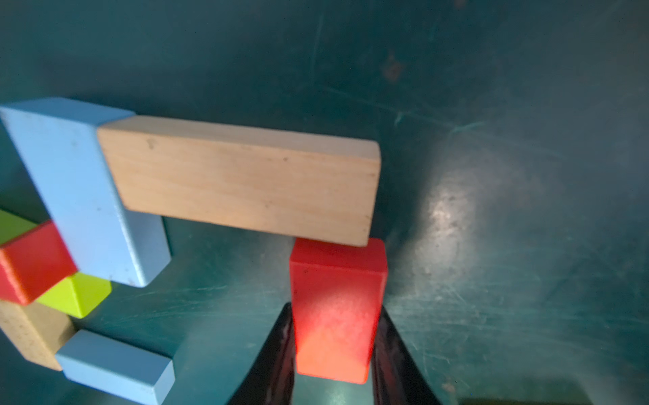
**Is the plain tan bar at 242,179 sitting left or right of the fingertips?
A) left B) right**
A) left

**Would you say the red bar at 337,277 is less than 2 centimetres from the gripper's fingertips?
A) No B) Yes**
A) No

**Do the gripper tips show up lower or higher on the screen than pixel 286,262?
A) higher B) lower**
B) lower

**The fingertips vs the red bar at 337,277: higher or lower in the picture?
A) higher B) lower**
B) lower

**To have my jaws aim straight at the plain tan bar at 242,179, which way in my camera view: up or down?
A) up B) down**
A) up

